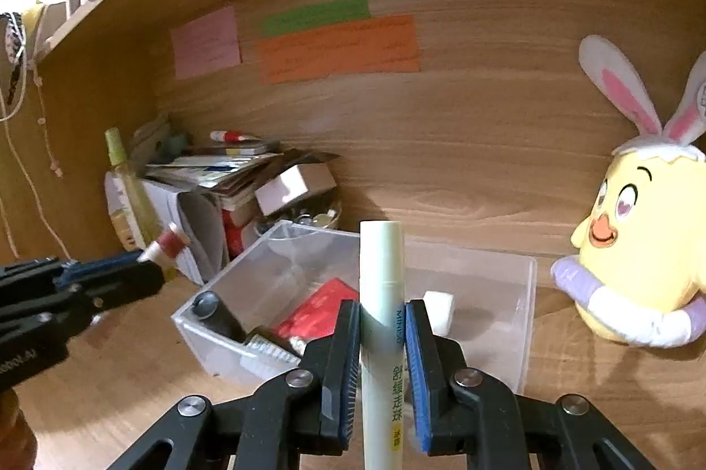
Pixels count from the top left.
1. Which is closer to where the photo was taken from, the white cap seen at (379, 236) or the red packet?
white cap
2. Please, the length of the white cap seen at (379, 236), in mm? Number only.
21
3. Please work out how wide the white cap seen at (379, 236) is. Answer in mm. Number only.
15
